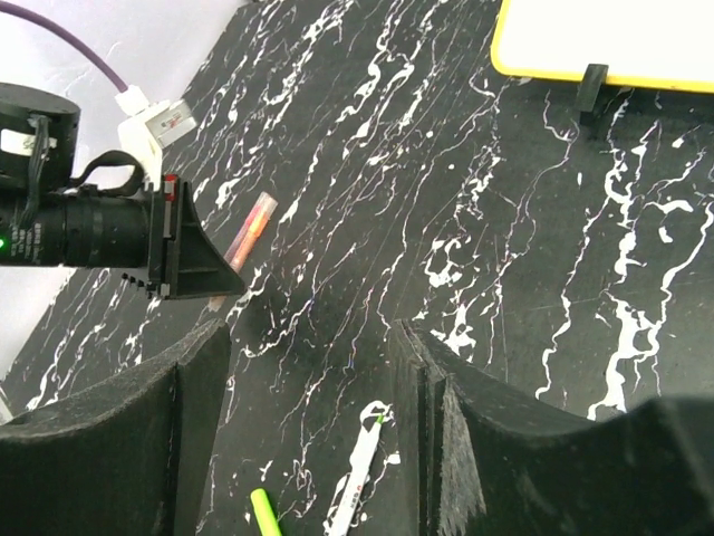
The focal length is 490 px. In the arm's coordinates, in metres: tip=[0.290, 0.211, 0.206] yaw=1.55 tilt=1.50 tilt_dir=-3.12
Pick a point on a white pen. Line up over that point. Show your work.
White pen: pixel (363, 455)
Spot straight below the gripper: (496, 457)
Error right in the image ≈ -0.087 m
Error up in the image ≈ 0.014 m
Image right, in the arm's axes = (cos(yaw), sin(yaw)) = (cos(1.55), sin(1.55)) = (0.021, 1.000)
Image up, in the arm's axes = (-sin(yaw), cos(yaw)) = (-1.000, 0.021)
Move = error right · image right + error up · image up = -0.087 · (0.021, 1.000) + 0.014 · (-1.000, 0.021) = (-0.016, -0.087) m
Goal = tip + move = (0.290, 0.211) + (-0.016, -0.087) = (0.274, 0.124) m
Distance to move = √((-0.016)² + (-0.087)²) = 0.088 m
Lined up to begin with (within 0.02 m)? 0.088 ≥ 0.02, so no
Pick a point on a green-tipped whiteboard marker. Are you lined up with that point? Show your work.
Green-tipped whiteboard marker: pixel (260, 499)
Spot straight below the gripper: (496, 457)
Error right in the image ≈ -0.169 m
Error up in the image ≈ -0.007 m
Image right, in the arm's axes = (cos(yaw), sin(yaw)) = (cos(1.55), sin(1.55)) = (0.021, 1.000)
Image up, in the arm's axes = (-sin(yaw), cos(yaw)) = (-1.000, 0.021)
Move = error right · image right + error up · image up = -0.169 · (0.021, 1.000) + (-0.007) · (-1.000, 0.021) = (0.003, -0.169) m
Goal = tip + move = (0.290, 0.211) + (0.003, -0.169) = (0.293, 0.042) m
Distance to move = √(0.003² + (-0.169)²) = 0.169 m
Lined up (within 0.02 m)? 0.169 ≥ 0.02, so no
